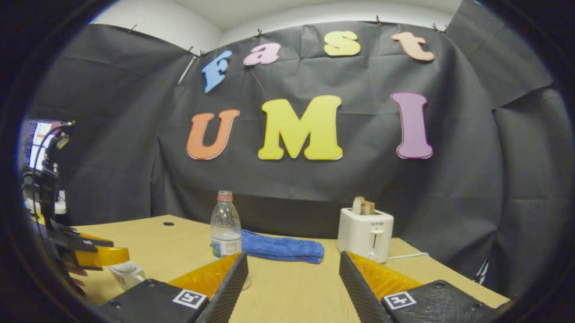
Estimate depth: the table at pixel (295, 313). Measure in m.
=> about 0.221 meters
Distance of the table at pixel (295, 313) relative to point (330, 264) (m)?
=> about 0.253 meters
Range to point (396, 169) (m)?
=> about 0.667 meters
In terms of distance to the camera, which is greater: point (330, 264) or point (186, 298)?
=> point (330, 264)
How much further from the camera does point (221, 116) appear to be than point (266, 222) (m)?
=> about 0.147 meters
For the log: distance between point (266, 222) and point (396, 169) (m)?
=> about 0.597 meters
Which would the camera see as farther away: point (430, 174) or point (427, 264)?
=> point (430, 174)
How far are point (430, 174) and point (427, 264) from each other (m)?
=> about 0.406 meters
